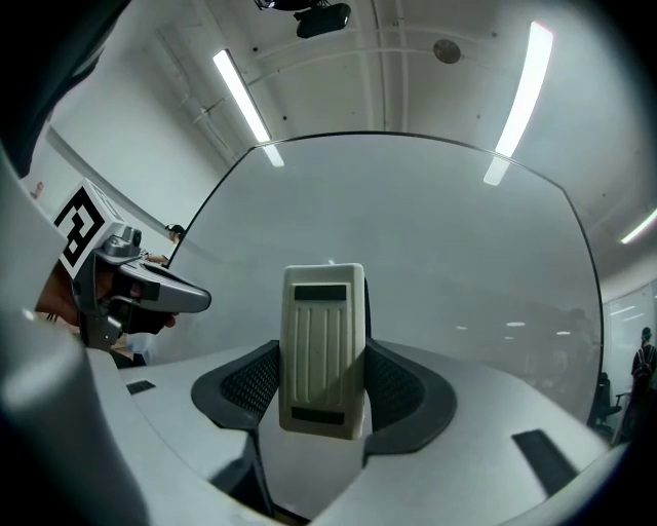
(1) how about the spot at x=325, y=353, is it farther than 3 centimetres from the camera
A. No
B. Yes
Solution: B
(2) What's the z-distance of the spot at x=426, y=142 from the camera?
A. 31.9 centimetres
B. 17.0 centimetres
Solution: A
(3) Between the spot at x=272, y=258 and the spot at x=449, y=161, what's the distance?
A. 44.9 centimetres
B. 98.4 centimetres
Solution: A
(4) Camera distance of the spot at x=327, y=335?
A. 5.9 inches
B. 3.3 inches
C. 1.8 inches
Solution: B
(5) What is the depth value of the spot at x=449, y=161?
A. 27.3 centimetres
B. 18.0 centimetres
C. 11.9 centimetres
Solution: A
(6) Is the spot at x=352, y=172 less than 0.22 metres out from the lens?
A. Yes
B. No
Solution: B
